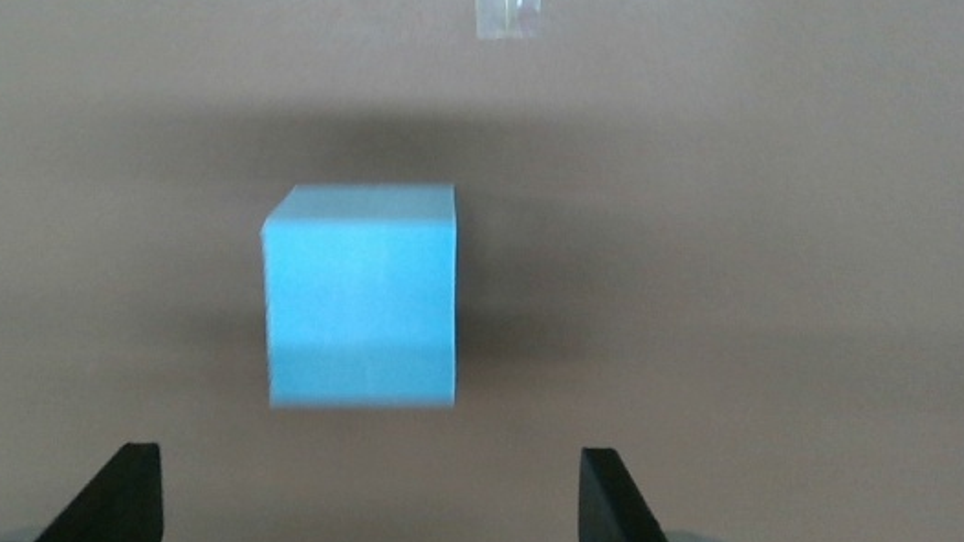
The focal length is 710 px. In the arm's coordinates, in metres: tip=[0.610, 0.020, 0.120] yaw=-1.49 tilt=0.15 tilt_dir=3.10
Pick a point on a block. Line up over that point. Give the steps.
Block: at (361, 295)
Where the gripper would land: (390, 335)
Gap right in the picture ≈ -0.009 m
Gap up in the picture ≈ 0.014 m
Picture right, in the arm's axes = (cos(yaw), sin(yaw)) = (cos(-1.49), sin(-1.49)) = (0.081, -0.997)
Picture up, in the arm's axes = (-sin(yaw), cos(yaw)) = (0.997, 0.081)
Move = gap right * picture right + gap up * picture up = -0.009 * (0.081, -0.997) + 0.014 * (0.997, 0.081) = (0.013, 0.010) m
Goal = tip + move = (0.610, 0.020) + (0.013, 0.010) = (0.623, 0.030) m
Distance to move = sqrt(0.013^2 + 0.010^2) = 0.016 m
Lined up already (within 0.02 m)? 0.016 < 0.02, so yes
